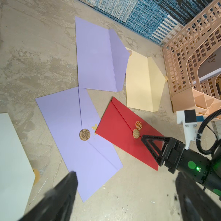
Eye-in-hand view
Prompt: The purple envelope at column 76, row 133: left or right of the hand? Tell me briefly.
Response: Going by the photo, left.

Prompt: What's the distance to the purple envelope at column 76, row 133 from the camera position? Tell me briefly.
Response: The camera is 27.3 cm from the purple envelope at column 76, row 133.

